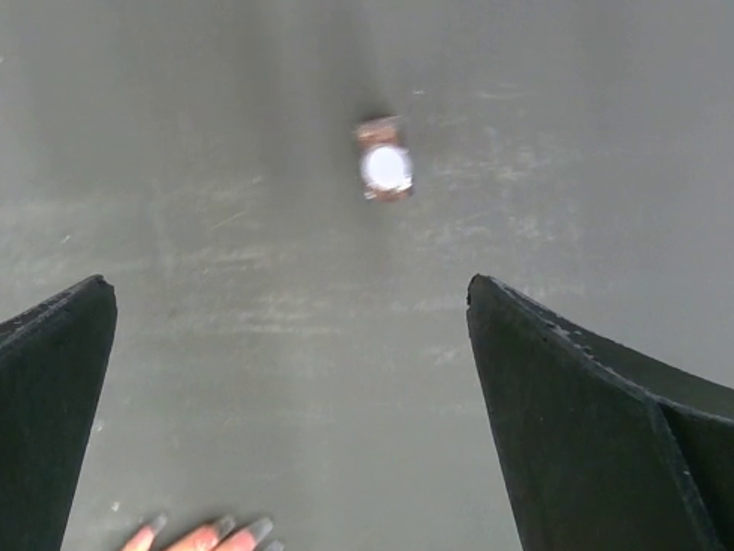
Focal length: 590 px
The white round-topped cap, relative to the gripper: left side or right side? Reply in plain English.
Right, as far as I can tell.

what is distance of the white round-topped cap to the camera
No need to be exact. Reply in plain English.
21 centimeters from the camera.

